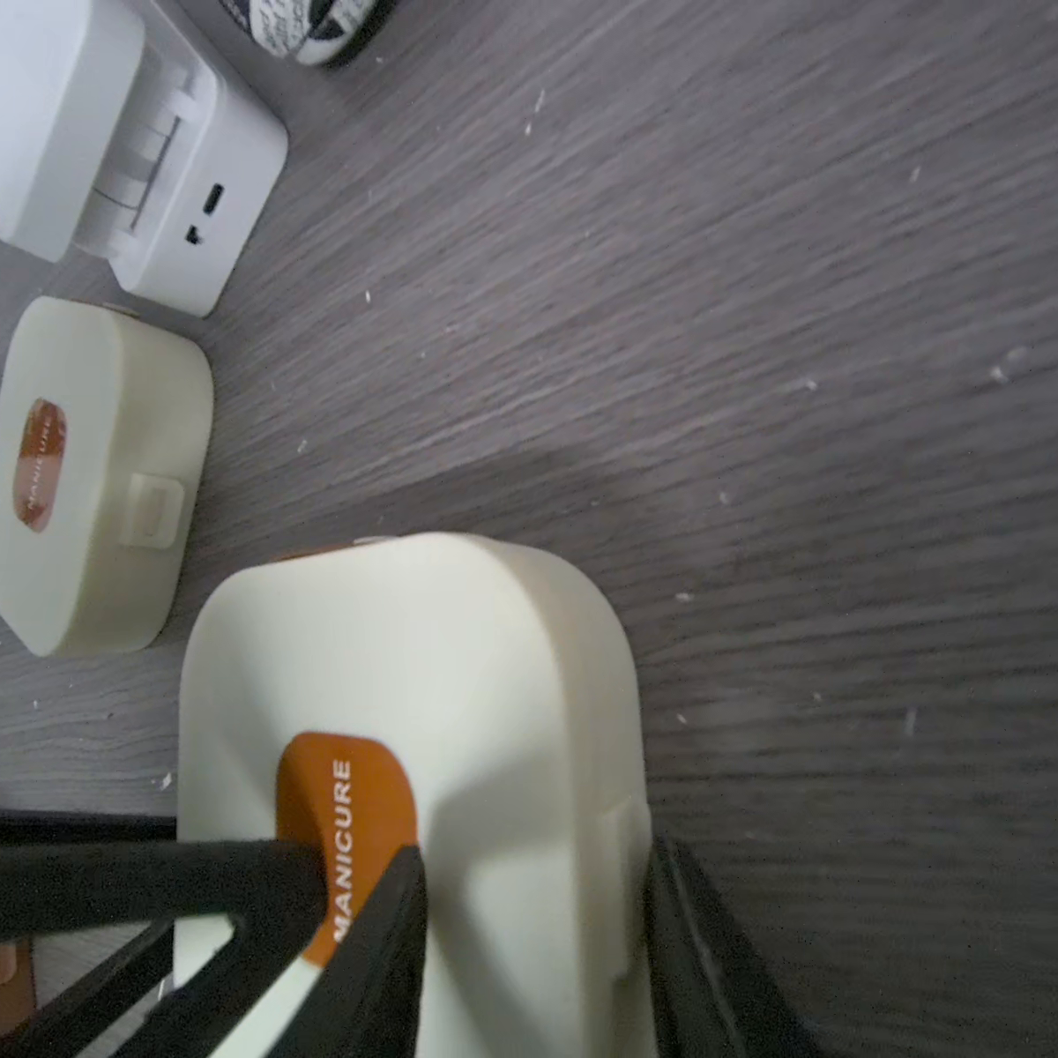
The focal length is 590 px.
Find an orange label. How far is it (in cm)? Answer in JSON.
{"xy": [47, 424], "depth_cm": 19.7}
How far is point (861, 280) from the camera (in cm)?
9.2
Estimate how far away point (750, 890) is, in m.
0.094
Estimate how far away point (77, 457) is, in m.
0.183
